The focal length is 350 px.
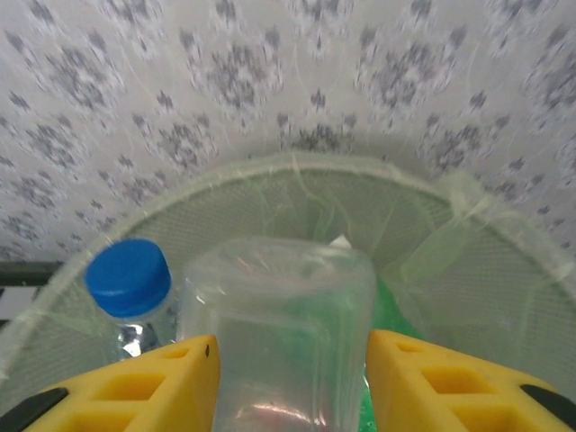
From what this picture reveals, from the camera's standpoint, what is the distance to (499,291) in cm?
18.3

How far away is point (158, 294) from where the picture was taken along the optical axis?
151 millimetres

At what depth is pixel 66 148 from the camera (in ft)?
1.014

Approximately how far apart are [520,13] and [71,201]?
1.369ft

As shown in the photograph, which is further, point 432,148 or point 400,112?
point 432,148

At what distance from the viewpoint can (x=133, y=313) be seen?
0.147m

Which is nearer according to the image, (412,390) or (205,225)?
(412,390)

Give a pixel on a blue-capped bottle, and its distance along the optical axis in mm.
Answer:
[128, 279], 143 mm

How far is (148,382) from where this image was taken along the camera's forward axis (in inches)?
2.81

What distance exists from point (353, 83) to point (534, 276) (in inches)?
6.44

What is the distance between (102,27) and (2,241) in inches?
14.36

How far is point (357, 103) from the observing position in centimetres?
26.1

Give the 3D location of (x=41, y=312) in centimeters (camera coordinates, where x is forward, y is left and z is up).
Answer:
(15.7, 11.2, -4.4)

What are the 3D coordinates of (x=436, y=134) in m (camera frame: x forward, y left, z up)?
(0.281, -0.119, 0.066)

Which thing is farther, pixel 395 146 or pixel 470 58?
pixel 395 146

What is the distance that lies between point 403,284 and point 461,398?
0.590ft

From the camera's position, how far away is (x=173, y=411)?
0.060m

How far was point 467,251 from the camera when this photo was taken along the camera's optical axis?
0.187m
